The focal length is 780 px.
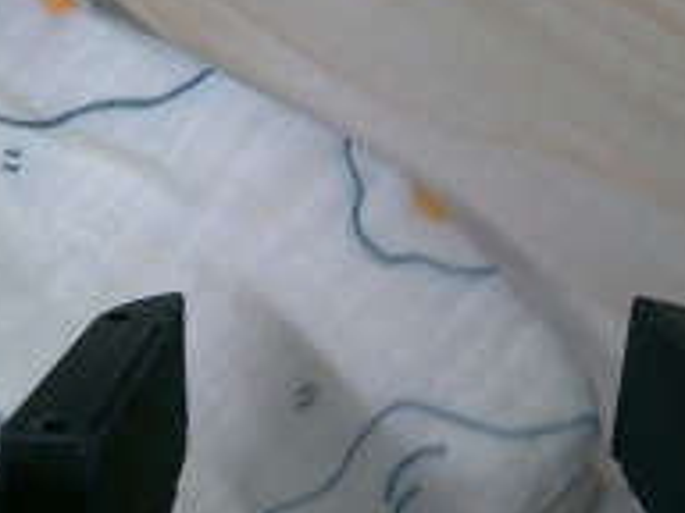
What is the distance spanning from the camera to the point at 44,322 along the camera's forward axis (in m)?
0.125

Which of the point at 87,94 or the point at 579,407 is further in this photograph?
the point at 87,94

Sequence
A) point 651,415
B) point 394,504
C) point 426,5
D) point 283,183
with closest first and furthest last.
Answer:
point 651,415, point 394,504, point 283,183, point 426,5

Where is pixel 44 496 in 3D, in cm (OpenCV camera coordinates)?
(-2.5, 2.0, 6.3)

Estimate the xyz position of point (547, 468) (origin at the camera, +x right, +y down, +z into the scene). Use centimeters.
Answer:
(3.1, 3.2, 11.5)

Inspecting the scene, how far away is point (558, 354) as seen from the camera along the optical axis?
0.121 meters

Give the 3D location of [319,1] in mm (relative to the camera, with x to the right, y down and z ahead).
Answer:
(-5, -53, 163)

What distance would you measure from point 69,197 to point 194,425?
5.0 centimetres

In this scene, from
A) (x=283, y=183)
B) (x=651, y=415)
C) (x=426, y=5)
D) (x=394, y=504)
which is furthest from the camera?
(x=426, y=5)

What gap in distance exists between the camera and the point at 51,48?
0.502 feet

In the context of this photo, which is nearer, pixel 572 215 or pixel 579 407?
pixel 579 407

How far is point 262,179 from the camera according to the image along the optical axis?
13.6 cm

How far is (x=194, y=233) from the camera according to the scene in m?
0.135

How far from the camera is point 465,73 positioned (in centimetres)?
15.2

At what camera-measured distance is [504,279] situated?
0.127 metres

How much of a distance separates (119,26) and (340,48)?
0.145 feet

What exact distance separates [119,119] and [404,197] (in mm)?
55

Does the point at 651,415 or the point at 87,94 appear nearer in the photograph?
the point at 651,415

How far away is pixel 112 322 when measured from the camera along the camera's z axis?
3.37 inches

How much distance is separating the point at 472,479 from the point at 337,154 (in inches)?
2.33

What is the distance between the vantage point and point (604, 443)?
0.123 m

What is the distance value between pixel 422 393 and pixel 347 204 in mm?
35
